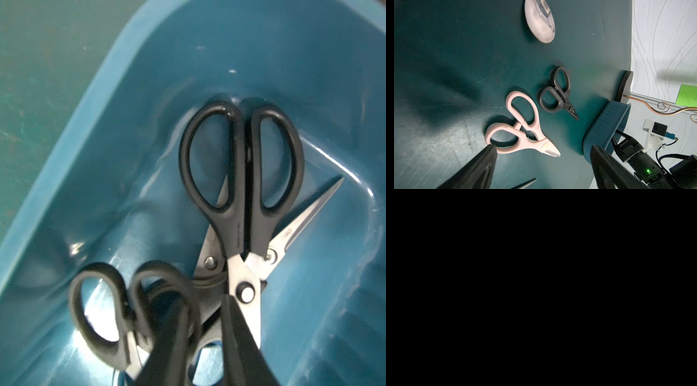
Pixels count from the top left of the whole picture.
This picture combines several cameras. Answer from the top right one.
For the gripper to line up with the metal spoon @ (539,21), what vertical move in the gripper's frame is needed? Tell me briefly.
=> Moving 10.0 cm up aligns it.
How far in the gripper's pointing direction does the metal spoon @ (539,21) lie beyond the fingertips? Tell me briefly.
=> The metal spoon @ (539,21) is 7.1 cm ahead.
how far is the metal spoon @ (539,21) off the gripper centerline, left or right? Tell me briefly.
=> From here, 0.4 cm to the left.
